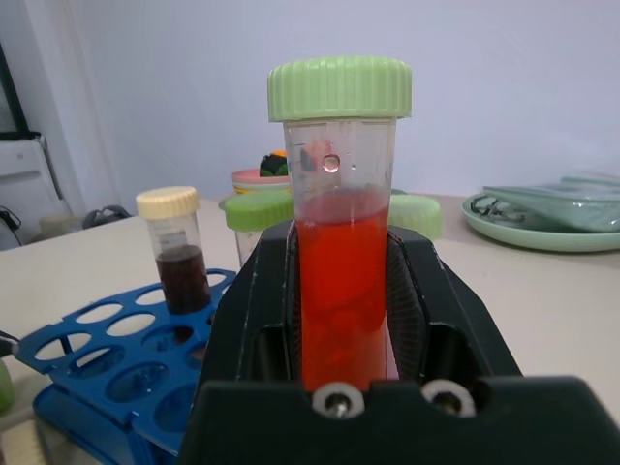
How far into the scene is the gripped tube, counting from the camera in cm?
9.0

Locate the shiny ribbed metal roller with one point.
Can't see any shiny ribbed metal roller.

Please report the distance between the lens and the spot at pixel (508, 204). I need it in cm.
42.0

